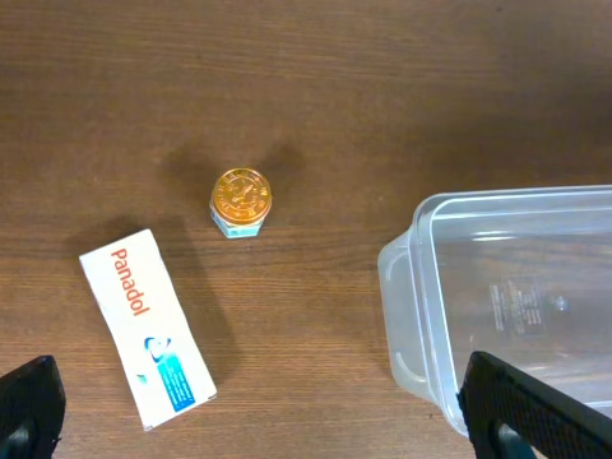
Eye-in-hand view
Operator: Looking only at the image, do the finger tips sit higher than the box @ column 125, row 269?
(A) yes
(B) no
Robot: (B) no
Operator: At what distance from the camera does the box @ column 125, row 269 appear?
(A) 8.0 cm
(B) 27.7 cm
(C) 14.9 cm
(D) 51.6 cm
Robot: (B) 27.7 cm
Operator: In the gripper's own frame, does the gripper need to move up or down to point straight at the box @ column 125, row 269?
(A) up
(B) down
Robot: (B) down
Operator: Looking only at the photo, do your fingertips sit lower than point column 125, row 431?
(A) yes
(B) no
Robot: (B) no
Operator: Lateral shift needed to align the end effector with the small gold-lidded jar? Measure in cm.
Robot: Left: 1.7 cm
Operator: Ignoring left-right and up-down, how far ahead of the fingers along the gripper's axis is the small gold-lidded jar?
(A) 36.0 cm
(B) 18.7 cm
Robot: (B) 18.7 cm
